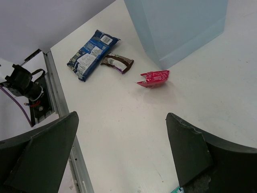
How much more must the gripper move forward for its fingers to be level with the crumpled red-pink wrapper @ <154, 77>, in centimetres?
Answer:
That'd be 23.3 centimetres.
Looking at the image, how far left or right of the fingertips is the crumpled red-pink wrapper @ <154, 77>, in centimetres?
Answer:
Looks like 7.6 centimetres to the right.
